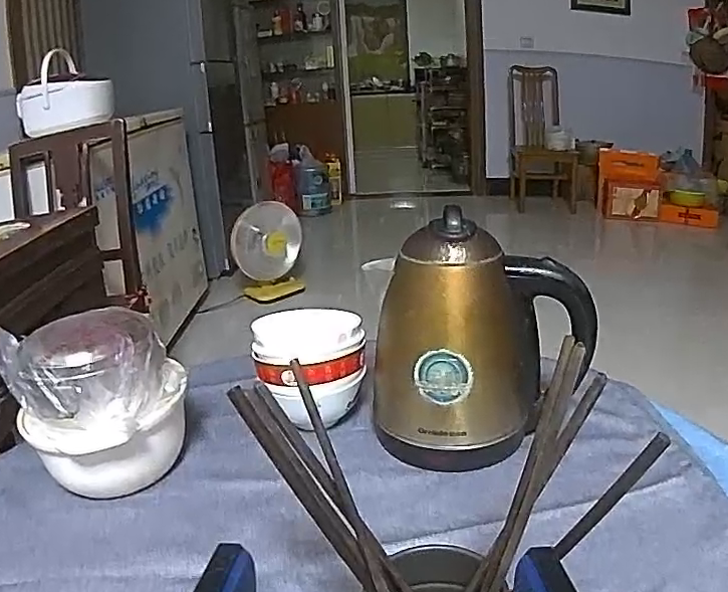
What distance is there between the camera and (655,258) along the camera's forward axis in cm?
313.7

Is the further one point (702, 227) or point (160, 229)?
point (702, 227)

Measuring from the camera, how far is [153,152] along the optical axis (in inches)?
87.16

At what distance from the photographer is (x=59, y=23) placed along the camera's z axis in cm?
252.6

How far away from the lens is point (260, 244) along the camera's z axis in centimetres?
266.4

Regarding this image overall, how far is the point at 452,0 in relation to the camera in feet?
14.694

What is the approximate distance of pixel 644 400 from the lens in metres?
0.653

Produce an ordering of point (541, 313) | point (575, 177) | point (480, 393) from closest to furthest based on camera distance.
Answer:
point (480, 393) < point (541, 313) < point (575, 177)

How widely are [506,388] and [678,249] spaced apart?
3.274 meters

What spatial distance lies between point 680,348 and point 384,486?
196.4cm

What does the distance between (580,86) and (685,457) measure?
4.425m

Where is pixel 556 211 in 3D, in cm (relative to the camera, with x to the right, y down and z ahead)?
(134.2, -62.0, 418.9)

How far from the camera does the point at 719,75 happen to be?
13.787 ft

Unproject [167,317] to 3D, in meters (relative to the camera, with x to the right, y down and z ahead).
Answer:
(-0.754, 0.067, 2.293)

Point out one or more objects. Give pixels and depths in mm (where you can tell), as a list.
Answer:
- stacked bowls (311, 363)
- brass-coloured kettle (455, 351): 530 mm
- white pot (103, 436): 502 mm

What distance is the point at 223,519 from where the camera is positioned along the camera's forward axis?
1.685 feet

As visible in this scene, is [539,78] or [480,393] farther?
[539,78]

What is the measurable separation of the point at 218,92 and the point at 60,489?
2699 mm
